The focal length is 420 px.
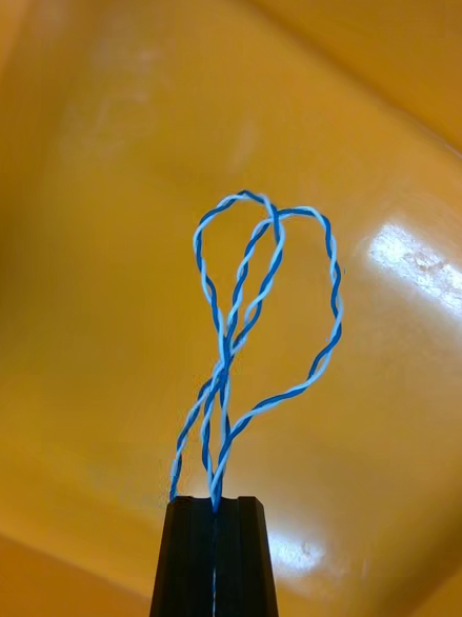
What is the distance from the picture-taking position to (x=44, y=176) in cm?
15.8

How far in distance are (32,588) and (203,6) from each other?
0.267 meters

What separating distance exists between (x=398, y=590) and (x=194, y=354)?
17.6 cm

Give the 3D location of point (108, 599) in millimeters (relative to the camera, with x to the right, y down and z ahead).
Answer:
(-65, 155, 217)

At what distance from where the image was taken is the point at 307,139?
0.517 feet

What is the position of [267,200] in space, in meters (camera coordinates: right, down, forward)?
(0.014, -0.042, 0.163)

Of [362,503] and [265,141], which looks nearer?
[265,141]

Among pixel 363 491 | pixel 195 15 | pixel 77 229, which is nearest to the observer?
pixel 195 15

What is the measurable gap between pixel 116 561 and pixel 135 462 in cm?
6.5

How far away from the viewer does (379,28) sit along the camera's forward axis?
14.8 cm

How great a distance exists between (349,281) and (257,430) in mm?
80

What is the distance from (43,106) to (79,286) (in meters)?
0.070

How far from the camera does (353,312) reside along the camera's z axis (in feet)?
0.587

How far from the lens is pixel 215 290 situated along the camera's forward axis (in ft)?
0.570

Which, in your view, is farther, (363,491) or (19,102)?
(363,491)

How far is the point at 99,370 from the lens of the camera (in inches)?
7.22

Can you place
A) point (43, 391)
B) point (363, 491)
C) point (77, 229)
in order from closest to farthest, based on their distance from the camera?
point (77, 229) → point (43, 391) → point (363, 491)

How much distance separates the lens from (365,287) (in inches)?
6.91

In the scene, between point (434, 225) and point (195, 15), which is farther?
point (434, 225)

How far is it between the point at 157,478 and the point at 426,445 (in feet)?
0.428

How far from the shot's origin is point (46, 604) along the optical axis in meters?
0.199

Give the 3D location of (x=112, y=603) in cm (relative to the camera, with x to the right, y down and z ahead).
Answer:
(-6.3, 15.7, 21.6)

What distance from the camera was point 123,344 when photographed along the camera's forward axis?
0.591ft
